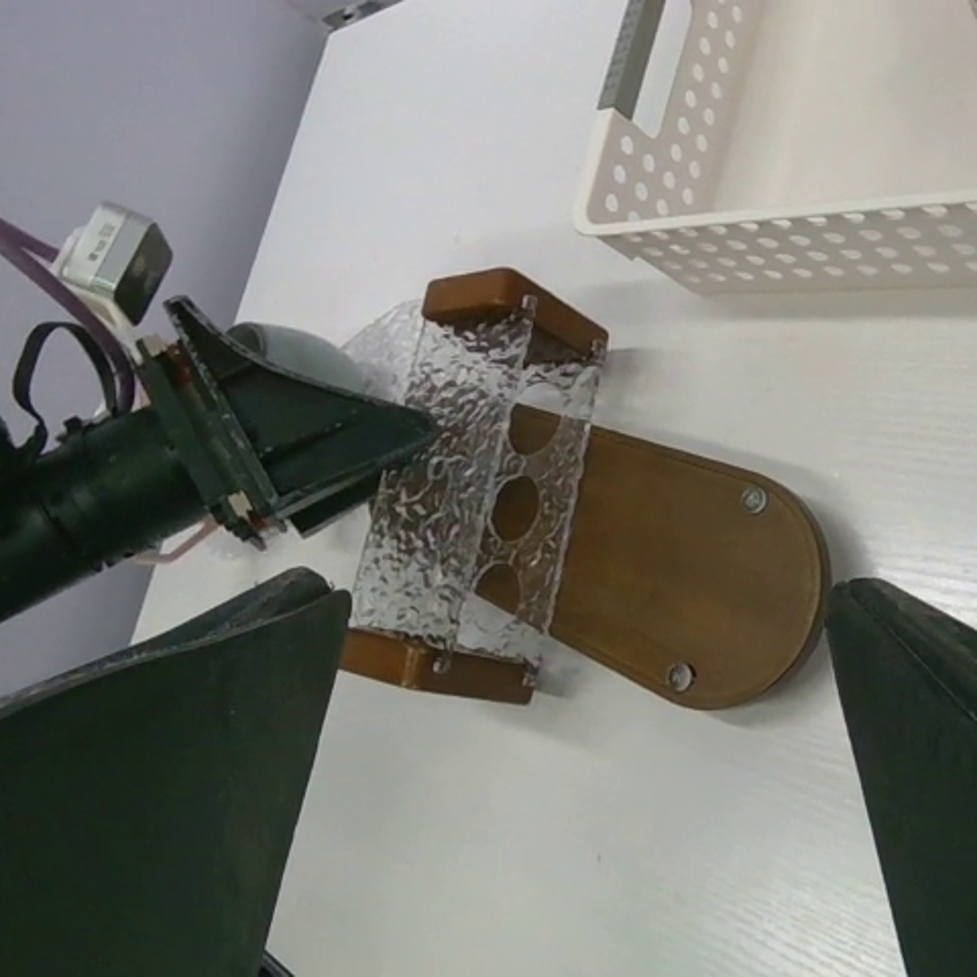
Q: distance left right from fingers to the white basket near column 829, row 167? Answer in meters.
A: 0.111 m to the right
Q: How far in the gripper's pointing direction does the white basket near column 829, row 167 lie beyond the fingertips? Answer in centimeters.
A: 29.8 cm
